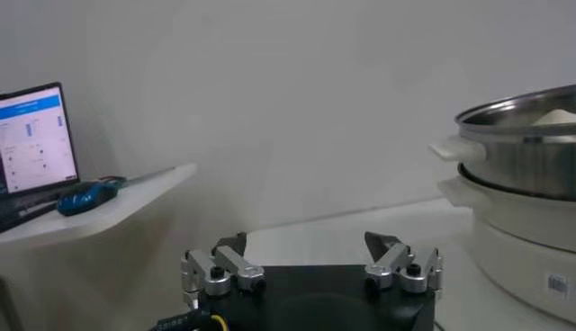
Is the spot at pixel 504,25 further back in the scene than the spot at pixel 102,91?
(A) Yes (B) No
B
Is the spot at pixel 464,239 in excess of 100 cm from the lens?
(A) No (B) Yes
A
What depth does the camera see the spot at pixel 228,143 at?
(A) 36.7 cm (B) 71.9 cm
B
